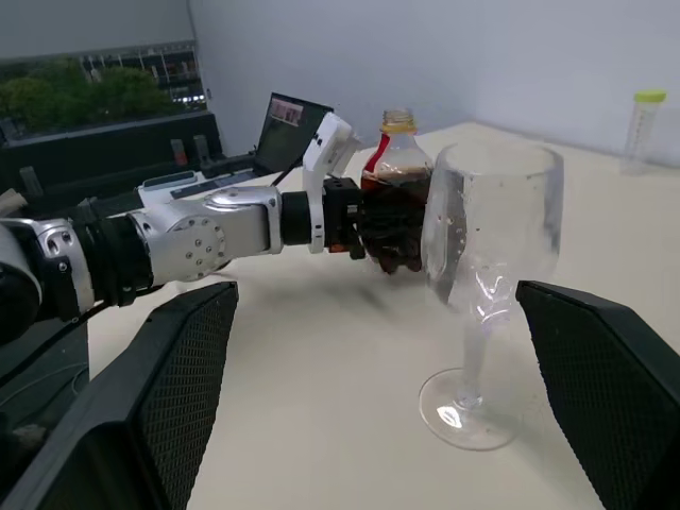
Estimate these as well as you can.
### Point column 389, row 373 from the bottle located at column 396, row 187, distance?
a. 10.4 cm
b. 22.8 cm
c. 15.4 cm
c.

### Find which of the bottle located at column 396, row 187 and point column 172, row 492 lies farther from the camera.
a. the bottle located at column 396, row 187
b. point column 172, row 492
a.

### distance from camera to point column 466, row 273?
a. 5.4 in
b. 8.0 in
b.

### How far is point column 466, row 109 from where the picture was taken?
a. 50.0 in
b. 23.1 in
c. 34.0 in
c.

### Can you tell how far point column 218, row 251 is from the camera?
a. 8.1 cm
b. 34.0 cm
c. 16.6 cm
b.

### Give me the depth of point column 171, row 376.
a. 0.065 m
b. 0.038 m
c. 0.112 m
a.

